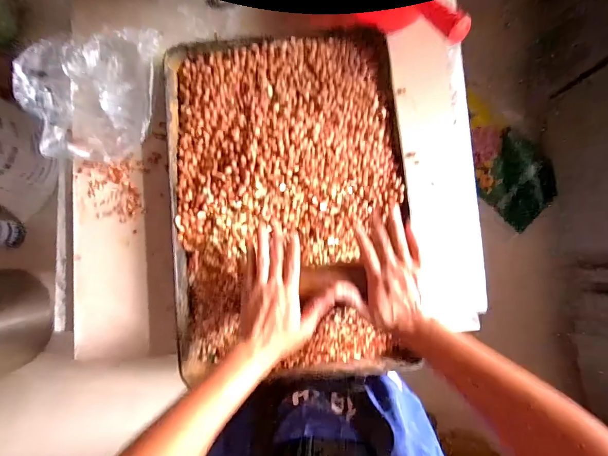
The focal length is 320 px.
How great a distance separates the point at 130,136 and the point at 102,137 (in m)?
0.046

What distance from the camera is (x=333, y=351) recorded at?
0.535 metres

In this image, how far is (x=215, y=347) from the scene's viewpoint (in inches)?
21.39

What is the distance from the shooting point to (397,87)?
1.912ft

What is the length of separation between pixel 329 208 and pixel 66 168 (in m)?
0.501

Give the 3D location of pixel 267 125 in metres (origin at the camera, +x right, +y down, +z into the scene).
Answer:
(-0.062, -0.173, 0.543)

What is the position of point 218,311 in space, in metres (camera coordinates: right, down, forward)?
(-0.147, 0.144, 0.551)

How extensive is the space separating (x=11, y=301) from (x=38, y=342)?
0.241 meters

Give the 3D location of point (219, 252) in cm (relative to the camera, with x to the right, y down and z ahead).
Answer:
(-14.2, 4.2, 54.3)

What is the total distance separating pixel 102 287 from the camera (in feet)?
1.827

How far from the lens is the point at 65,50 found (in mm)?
583

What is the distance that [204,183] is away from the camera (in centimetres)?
53.7

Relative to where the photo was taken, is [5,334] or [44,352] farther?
[44,352]

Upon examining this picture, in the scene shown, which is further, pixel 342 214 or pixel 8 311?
pixel 8 311

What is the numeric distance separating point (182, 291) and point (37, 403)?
1464mm

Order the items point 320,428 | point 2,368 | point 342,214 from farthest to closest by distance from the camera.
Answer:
1. point 2,368
2. point 342,214
3. point 320,428

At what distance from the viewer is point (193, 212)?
1.753 ft

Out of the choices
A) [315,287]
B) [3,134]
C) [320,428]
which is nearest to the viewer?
[320,428]

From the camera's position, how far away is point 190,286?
1.810 ft

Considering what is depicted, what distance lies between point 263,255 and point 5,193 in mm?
1403

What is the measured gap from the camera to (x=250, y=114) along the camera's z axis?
0.560m

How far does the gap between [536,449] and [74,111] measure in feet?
2.709
